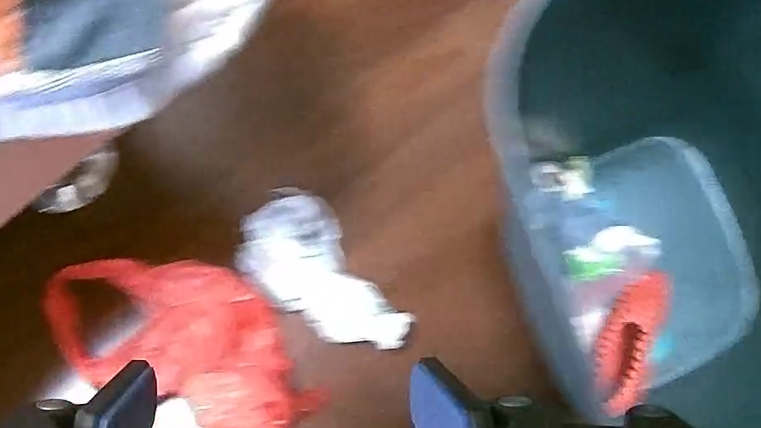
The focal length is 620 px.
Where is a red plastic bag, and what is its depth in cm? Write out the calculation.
Location: (210, 339)
Edges: (65, 268), (303, 414)
Span in the image = √((303 - 65)² + (414 - 268)²) = 279 px
Actual span ≈ 19.6 cm
Distance = focal length · actual span / span in the image = 620 · 19.6 / 279 = 43.6 cm
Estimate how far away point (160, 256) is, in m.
0.431
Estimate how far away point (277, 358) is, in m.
0.411
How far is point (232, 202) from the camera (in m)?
0.445
